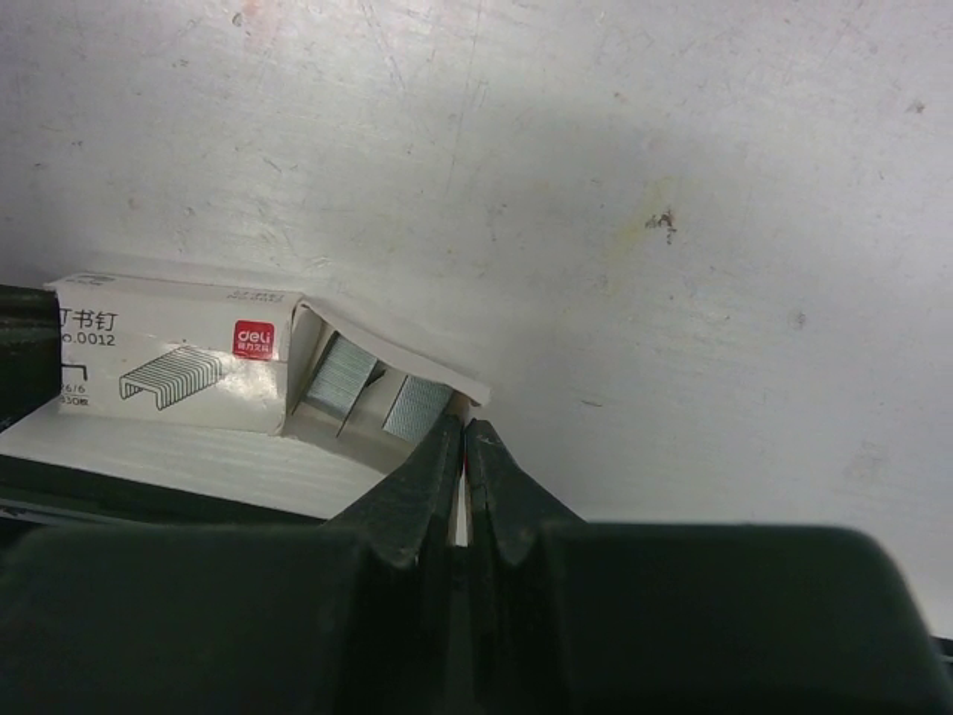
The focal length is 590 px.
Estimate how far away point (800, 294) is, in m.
0.147
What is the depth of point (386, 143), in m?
0.129
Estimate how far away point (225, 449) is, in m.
0.159
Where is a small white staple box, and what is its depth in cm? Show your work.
Location: (164, 350)
Opposite edges: (175, 422), (188, 283)
Size in pixels = √((188 − 175)² + (422 − 283)²) = 140 px
Actual size ≈ 3.2 cm
Depth = focal length × actual size / size in pixels = 590 × 3.2 / 140 = 13.5 cm
